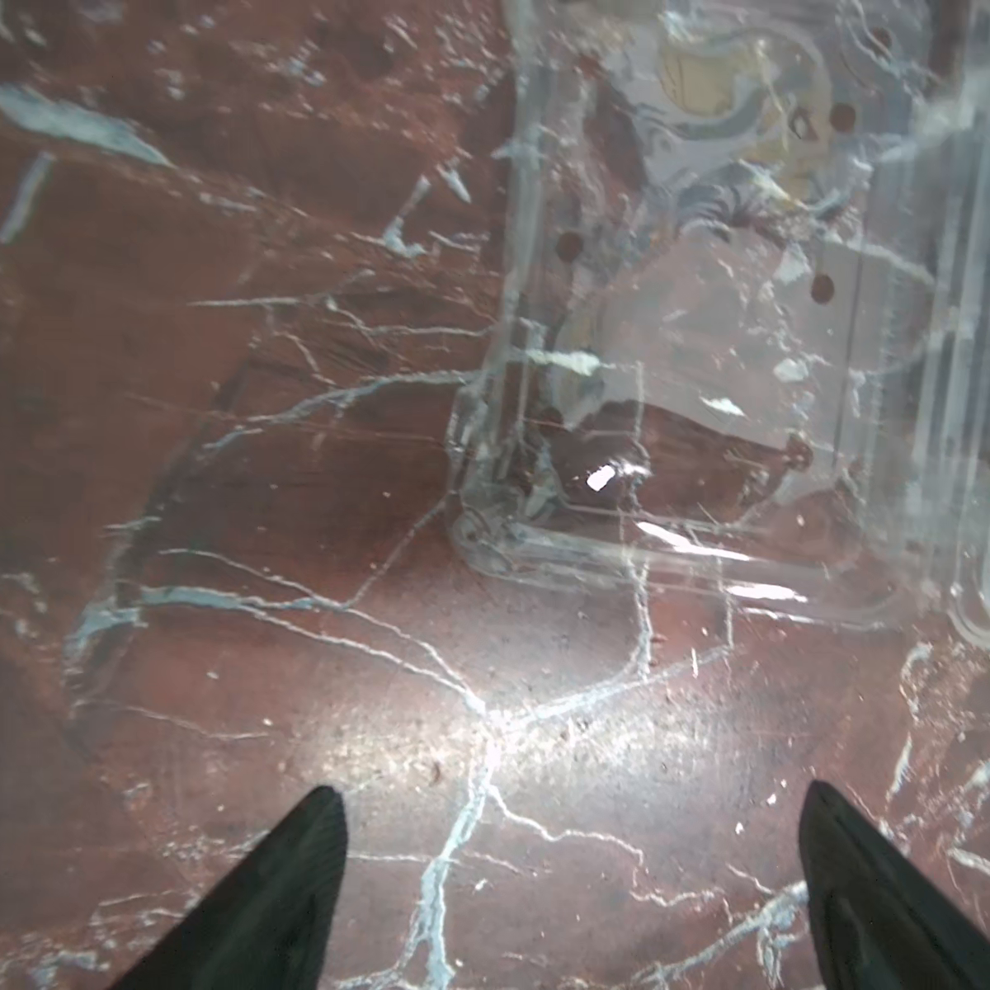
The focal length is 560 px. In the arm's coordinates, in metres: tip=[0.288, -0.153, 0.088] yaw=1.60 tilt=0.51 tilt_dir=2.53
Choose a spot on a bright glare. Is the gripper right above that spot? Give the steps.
Bright glare: pixel (490, 736)
Spot straight below the gripper: (491, 659)
Gap right in the image ~ -0.001 m
Gap up in the image ~ -0.023 m
Image right, in the arm's axes = (cos(yaw), sin(yaw)) = (cos(1.60), sin(1.60)) = (-0.029, 1.000)
Image up, in the arm's axes = (-sin(yaw), cos(yaw)) = (-1.000, -0.029)
Move = gap right * image right + gap up * image up = -0.001 * (-0.029, 1.000) + (-0.023) * (-1.000, -0.029) = (0.023, 0.000) m
Goal = tip + move = (0.288, -0.153) + (0.023, 0.000) = (0.311, -0.153) m
Length of the move = sqrt(0.023**2 + 0.000**2) = 0.023 m
Lined up (within 0.02 m)? 0.023 >= 0.02, so no
